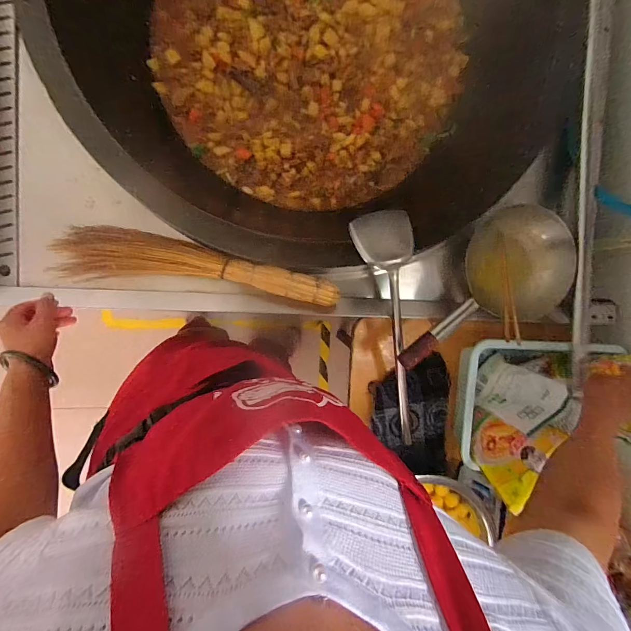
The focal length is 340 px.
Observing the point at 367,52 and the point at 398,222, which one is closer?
the point at 398,222

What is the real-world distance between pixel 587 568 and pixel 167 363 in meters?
0.588

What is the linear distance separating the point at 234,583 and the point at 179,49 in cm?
101.2

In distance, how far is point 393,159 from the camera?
87.5 centimetres

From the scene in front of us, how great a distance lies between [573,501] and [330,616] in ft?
1.253

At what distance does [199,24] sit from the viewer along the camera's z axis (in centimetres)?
79.1

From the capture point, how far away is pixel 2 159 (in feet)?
2.056

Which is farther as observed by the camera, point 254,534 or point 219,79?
point 219,79

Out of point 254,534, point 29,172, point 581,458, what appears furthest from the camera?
point 29,172

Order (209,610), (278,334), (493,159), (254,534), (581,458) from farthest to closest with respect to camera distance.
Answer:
(278,334)
(493,159)
(581,458)
(254,534)
(209,610)

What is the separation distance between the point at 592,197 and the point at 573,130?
155 millimetres

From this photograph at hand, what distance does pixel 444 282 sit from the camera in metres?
0.797

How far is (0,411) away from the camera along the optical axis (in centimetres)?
39.3

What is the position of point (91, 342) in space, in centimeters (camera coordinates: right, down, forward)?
(-87.0, 10.6, 132.8)

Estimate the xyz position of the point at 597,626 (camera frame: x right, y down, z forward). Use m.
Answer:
(0.200, 0.220, 0.243)

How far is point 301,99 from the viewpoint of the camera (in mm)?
827

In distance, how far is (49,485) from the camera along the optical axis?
39.6 cm

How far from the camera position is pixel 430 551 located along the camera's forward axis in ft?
0.768

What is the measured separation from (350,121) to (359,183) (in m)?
0.157

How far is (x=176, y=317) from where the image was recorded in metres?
1.396

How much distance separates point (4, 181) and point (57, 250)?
16.1 centimetres

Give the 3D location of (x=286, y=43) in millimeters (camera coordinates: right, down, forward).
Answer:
(-67, -628, 791)

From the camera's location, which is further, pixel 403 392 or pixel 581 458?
pixel 403 392
